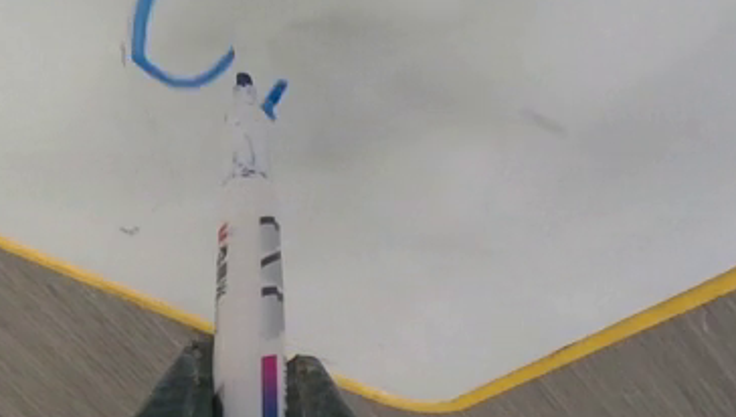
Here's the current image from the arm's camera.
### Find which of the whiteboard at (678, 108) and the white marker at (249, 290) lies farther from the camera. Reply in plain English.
Between the whiteboard at (678, 108) and the white marker at (249, 290), the one lying at greater depth is the whiteboard.

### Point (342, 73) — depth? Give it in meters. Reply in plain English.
In this image, the depth of point (342, 73) is roughly 0.190 meters.

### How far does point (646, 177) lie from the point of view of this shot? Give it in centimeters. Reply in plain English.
The depth of point (646, 177) is 19.7 centimeters.

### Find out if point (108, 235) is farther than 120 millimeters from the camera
yes

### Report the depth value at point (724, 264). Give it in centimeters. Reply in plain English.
Point (724, 264) appears at a camera distance of 21.7 centimeters.

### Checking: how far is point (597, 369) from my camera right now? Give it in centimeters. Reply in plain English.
The distance from the camera to point (597, 369) is 39.8 centimeters.

